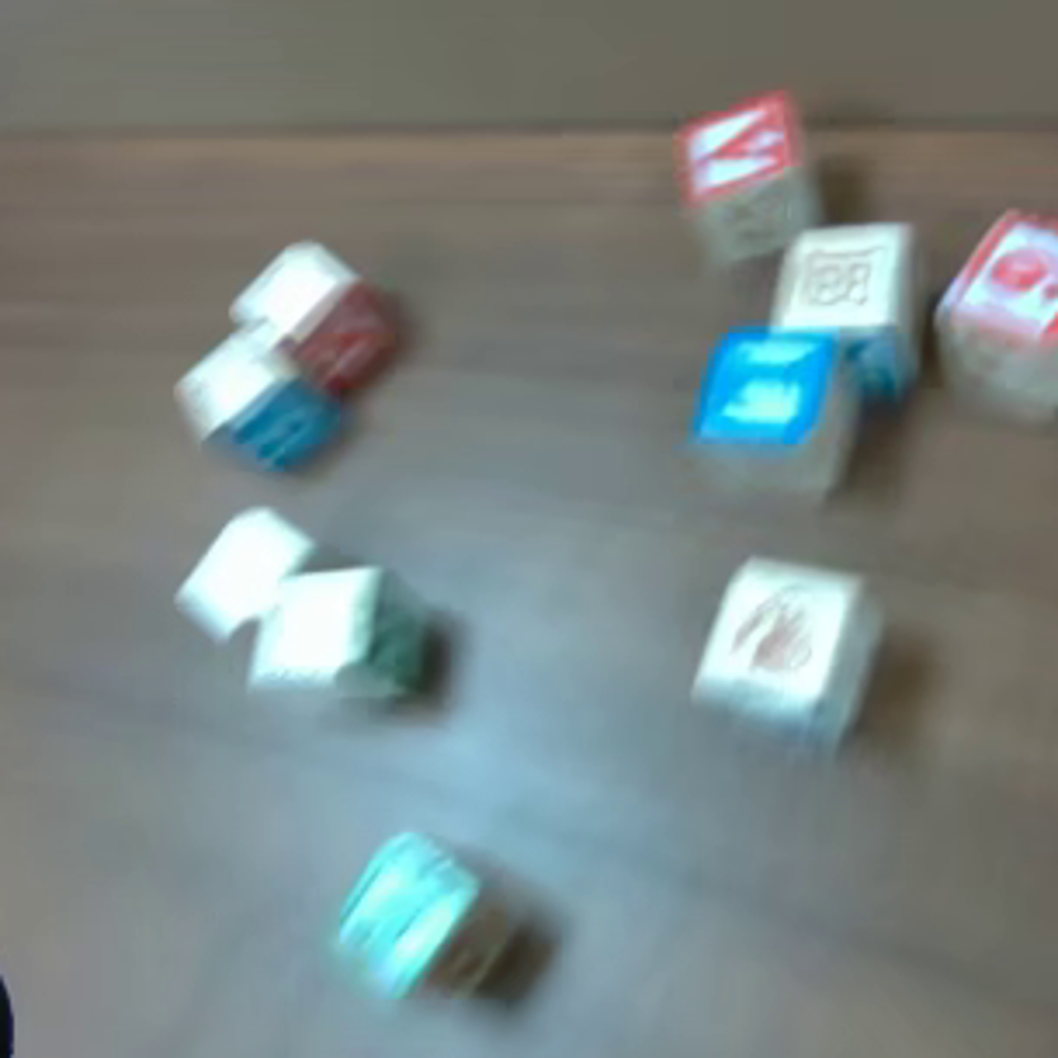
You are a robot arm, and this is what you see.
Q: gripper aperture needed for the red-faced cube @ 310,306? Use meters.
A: 0.034
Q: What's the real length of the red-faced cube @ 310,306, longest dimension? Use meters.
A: 0.049
